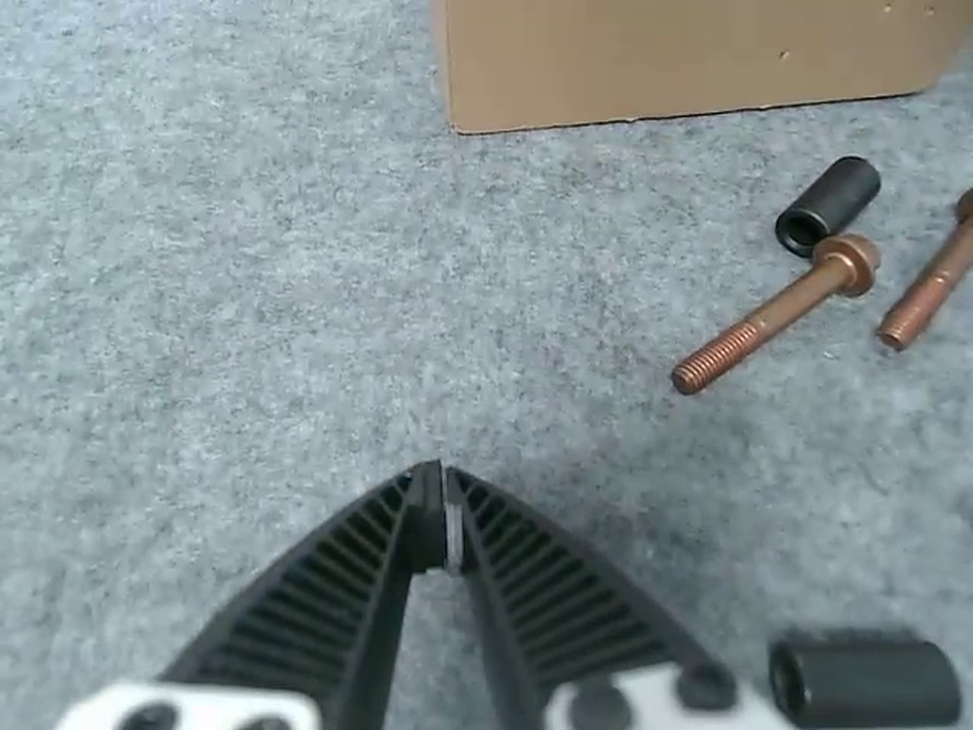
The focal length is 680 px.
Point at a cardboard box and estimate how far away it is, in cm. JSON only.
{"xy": [525, 64], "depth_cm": 22.6}
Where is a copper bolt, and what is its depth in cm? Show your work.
Pixel: (846, 259)
Opposite edges: (678, 365), (875, 248)
Apparent size = sqrt((875 - 678)**2 + (365 - 248)**2) = 229 px
Actual size ~ 7.1 cm
Distance = focal length * actual size / apparent size = 680 * 7.1 / 229 = 21.1 cm
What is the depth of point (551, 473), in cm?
18.7
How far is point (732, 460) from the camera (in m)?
0.19
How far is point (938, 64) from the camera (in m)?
0.25
